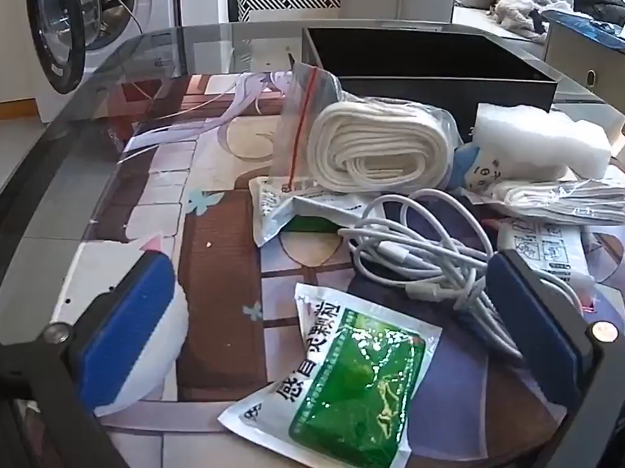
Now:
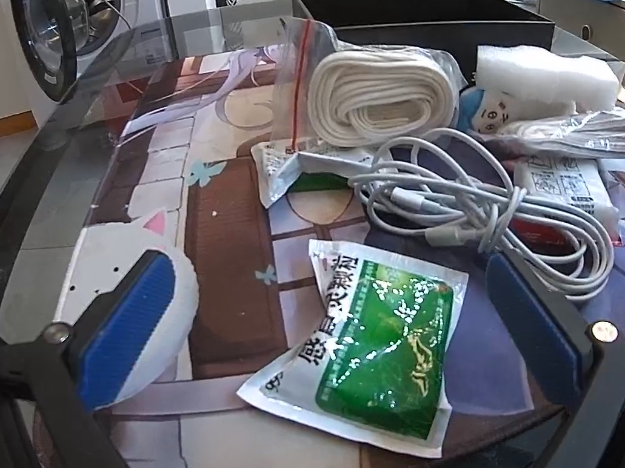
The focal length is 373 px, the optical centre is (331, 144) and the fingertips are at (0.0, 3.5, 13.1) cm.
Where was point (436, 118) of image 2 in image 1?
[430, 172]
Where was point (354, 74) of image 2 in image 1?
[355, 124]
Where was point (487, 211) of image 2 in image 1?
[465, 274]
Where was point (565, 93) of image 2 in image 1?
[558, 158]
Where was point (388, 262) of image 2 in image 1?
[368, 312]
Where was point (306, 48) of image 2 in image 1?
[311, 93]
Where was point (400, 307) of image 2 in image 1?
[373, 355]
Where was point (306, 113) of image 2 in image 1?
[305, 155]
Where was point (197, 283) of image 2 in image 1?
[187, 311]
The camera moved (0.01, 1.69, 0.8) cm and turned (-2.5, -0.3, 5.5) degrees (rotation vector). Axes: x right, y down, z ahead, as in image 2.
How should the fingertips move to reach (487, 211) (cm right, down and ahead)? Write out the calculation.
Same point in image 1: (465, 274)
Lens distortion: too large to triangulate
Estimated depth ≈ 14.3 cm
Right of the camera ≈ 6.4 cm
Down from the camera ≈ 2.8 cm
From the fingertips = (right, down, depth) − fingertips = (6.4, 2.8, 14.3) − (0.0, 3.5, 13.1) = (6.4, -0.7, 1.2) cm
Between the fingers? no
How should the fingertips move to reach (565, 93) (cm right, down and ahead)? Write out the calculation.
Same point in image 1: (558, 158)
Lens distortion: too large to triangulate
Estimated depth ≈ 19.0 cm
Right of the camera ≈ 14.0 cm
Down from the camera ≈ -3.1 cm
From the fingertips = (right, down, depth) − fingertips = (14.0, -3.1, 19.0) − (0.0, 3.5, 13.1) = (14.0, -6.6, 5.9) cm
Between the fingers? no
